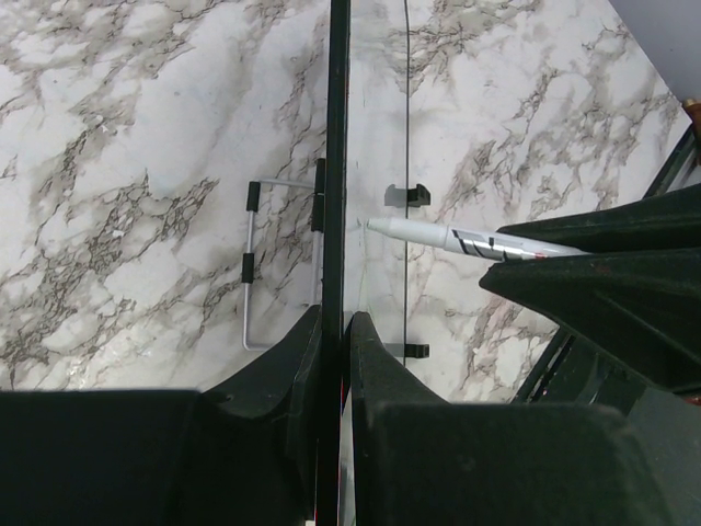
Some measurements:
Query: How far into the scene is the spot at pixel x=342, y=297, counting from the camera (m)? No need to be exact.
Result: I'd estimate 0.12 m.
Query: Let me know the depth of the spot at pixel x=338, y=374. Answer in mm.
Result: Roughly 113 mm.
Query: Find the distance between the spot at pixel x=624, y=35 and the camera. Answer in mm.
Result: The spot at pixel x=624, y=35 sits about 578 mm away.
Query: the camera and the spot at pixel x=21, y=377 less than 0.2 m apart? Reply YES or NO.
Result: NO
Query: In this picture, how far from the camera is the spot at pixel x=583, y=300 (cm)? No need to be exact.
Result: It's about 15 cm away.
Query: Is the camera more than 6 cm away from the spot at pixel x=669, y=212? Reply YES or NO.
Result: YES
